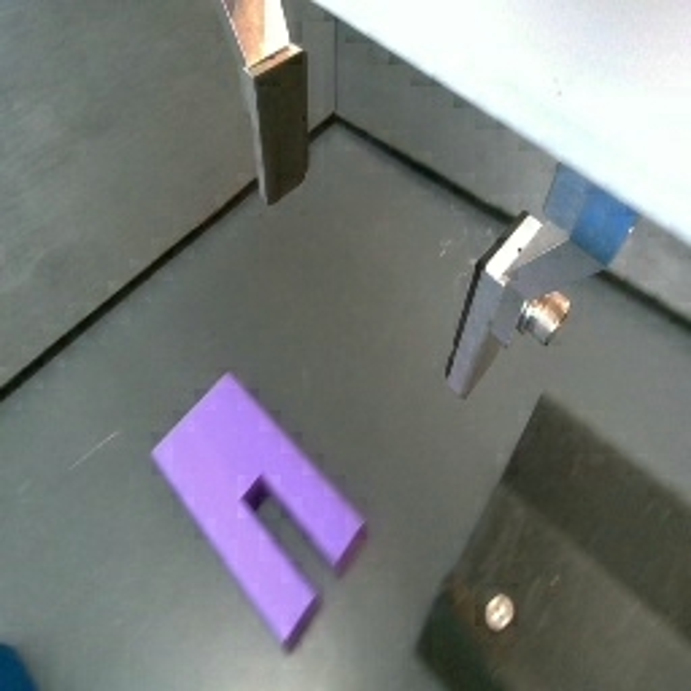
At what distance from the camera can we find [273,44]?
5.21 inches

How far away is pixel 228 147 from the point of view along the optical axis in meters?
0.332

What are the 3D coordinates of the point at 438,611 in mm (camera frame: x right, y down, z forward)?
(33, 65, 139)

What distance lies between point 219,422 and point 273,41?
14.4cm

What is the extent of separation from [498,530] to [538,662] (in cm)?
4.4

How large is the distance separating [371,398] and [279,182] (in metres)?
0.123

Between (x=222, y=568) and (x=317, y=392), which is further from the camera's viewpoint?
(x=317, y=392)

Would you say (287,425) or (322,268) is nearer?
(287,425)

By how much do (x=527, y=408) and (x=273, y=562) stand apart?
156 mm

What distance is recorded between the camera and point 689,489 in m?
0.217

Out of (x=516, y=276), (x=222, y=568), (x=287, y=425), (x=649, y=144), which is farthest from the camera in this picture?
(x=287, y=425)

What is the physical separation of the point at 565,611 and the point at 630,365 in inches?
5.14

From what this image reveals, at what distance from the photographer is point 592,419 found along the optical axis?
9.40 inches

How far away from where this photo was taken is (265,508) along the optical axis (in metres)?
0.221

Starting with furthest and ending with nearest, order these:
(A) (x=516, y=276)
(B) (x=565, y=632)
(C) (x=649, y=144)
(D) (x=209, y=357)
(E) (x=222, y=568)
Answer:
(D) (x=209, y=357) → (E) (x=222, y=568) → (B) (x=565, y=632) → (A) (x=516, y=276) → (C) (x=649, y=144)

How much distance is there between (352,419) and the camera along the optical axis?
9.62 inches

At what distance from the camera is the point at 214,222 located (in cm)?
33.3

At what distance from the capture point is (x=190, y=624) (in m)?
0.196

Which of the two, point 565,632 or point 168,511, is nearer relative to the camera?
point 565,632

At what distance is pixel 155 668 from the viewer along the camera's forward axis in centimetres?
18.8

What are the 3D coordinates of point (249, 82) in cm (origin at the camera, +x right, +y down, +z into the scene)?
(-2.8, -6.4, 13.4)

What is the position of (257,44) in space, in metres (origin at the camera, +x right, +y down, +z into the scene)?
(-0.025, -0.071, 0.130)

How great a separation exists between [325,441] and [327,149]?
219mm
